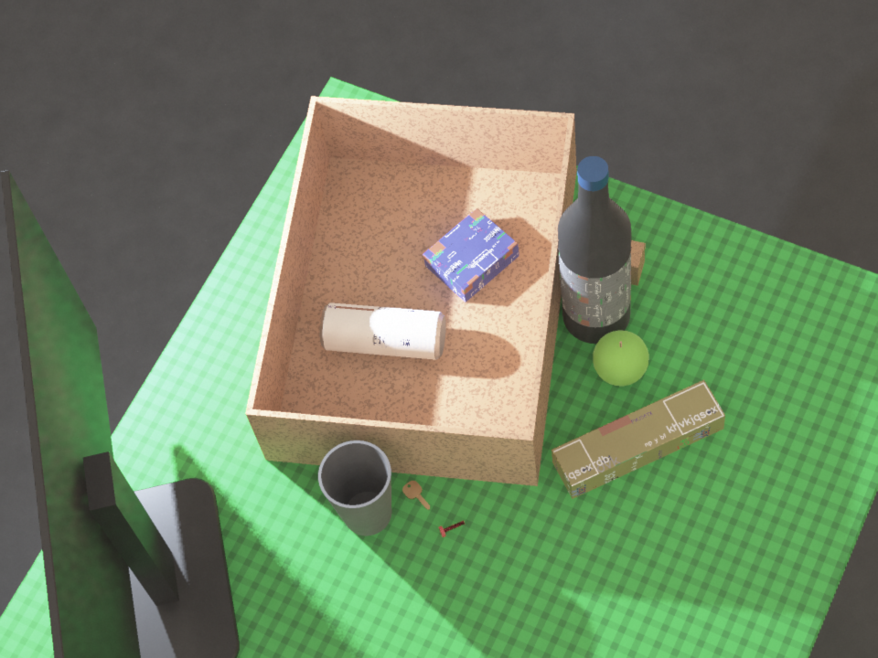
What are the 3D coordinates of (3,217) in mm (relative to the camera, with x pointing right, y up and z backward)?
(-768, 196, -3162)

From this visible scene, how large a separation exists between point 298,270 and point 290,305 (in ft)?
0.160

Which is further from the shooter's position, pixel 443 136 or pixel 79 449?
pixel 443 136

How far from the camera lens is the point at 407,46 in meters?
3.258

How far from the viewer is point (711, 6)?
3.238 meters

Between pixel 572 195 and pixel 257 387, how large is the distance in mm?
446

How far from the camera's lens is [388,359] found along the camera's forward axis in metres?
2.009

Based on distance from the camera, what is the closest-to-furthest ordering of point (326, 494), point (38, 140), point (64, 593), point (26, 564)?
point (64, 593)
point (326, 494)
point (26, 564)
point (38, 140)

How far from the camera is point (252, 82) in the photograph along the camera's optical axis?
3250 mm

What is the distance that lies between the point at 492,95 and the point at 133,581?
1.515 meters

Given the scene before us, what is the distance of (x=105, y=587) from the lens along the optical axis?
5.425 ft

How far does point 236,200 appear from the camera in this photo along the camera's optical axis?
313.6 centimetres

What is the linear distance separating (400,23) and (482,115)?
131.1 centimetres

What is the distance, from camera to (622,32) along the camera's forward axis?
322.9cm

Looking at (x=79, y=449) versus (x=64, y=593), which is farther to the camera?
(x=79, y=449)

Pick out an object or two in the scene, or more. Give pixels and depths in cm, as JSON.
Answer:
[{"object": "cup", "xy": [357, 484], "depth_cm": 192.0}, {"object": "box", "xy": [637, 439], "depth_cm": 190.1}]

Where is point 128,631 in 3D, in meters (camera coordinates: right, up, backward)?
(-0.296, -0.289, -1.714)

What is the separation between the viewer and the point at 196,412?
2.003 meters
